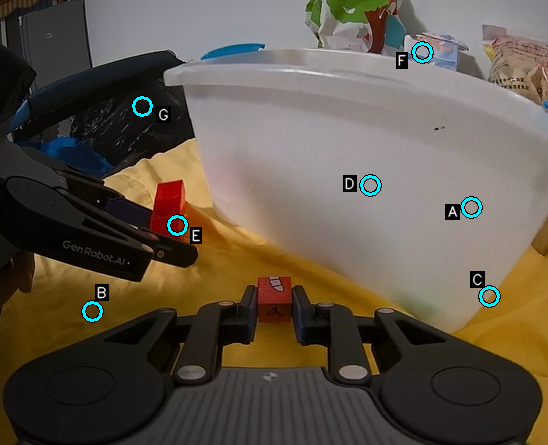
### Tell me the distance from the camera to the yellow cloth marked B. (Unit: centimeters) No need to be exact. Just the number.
17

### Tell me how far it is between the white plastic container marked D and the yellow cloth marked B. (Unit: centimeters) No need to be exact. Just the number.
21

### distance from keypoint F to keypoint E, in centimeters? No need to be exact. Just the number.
47

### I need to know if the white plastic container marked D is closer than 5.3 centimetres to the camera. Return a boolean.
False

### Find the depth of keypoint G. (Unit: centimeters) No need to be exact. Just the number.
81

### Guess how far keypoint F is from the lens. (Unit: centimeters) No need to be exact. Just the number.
36

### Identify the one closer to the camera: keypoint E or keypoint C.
keypoint C

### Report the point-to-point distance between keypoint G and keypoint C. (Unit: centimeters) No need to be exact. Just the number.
101

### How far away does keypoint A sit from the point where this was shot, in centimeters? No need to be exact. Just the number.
10

